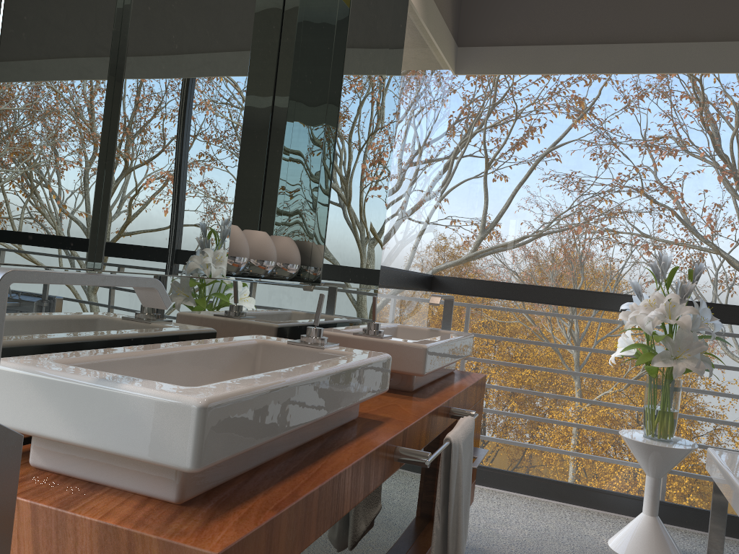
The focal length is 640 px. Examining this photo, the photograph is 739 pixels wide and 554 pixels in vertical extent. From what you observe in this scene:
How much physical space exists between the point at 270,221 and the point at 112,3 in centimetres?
102

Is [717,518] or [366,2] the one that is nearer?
[366,2]

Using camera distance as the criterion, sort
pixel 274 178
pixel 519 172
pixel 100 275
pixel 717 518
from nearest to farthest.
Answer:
pixel 100 275 → pixel 274 178 → pixel 717 518 → pixel 519 172

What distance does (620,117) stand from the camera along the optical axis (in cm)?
533

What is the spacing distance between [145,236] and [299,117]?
0.96 metres

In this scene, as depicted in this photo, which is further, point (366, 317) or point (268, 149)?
point (366, 317)

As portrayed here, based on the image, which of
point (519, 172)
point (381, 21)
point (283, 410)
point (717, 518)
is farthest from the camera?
point (519, 172)

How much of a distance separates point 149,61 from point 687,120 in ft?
16.0

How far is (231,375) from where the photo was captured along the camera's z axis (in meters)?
1.35

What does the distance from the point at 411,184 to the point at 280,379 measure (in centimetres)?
1302

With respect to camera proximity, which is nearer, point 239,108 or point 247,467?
point 247,467

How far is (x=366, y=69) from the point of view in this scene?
2.18 metres

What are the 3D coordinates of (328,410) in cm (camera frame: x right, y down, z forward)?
(-7, 24, 111)

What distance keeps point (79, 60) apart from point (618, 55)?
2873 mm

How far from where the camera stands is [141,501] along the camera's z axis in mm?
806

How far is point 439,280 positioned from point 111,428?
2.82 m

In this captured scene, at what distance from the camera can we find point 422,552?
67.4 inches

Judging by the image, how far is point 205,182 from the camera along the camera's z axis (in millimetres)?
1361

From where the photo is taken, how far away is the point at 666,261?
269 centimetres

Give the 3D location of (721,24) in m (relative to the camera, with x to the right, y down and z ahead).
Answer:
(1.69, -1.19, 3.08)

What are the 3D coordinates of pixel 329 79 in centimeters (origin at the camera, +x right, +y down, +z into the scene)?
(-13, -60, 202)

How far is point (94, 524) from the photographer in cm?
74

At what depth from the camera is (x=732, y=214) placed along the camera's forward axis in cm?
460
